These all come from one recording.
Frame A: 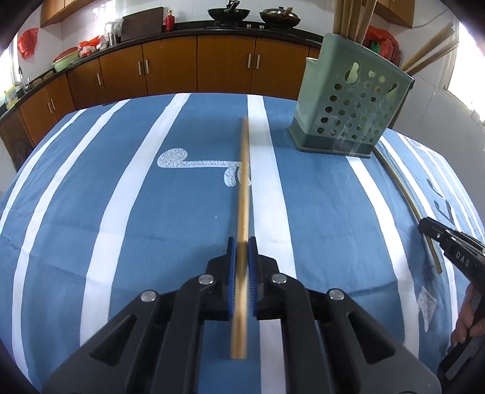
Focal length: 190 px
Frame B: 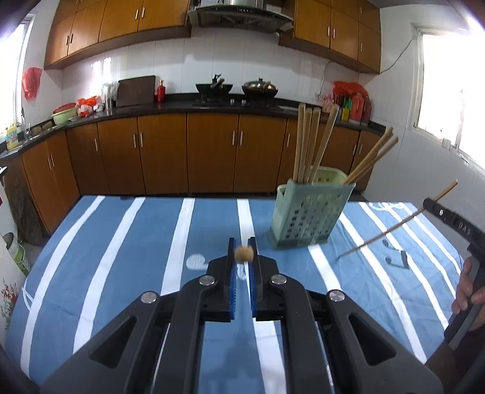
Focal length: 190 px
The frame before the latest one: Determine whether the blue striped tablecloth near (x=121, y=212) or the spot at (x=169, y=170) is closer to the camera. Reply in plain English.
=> Looks like the blue striped tablecloth near (x=121, y=212).
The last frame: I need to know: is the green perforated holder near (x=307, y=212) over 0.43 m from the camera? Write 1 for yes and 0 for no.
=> 0
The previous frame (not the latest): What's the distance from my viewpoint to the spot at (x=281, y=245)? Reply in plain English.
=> I'd say 0.135 m.
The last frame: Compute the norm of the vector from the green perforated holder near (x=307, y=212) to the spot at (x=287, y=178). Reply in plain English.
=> That's roughly 1.378 m.
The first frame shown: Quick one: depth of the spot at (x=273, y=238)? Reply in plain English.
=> About 0.138 m from the camera.
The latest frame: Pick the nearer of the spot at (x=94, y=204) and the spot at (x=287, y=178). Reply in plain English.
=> The spot at (x=94, y=204) is closer to the camera.
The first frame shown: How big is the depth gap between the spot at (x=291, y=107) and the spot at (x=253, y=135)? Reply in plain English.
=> Close to 0.069 m.
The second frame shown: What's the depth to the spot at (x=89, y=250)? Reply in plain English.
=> Depth: 0.266 m.
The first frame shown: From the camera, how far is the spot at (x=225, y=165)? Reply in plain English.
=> It's about 0.184 m away.
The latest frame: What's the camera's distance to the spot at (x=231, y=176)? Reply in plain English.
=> The depth is 1.541 m.
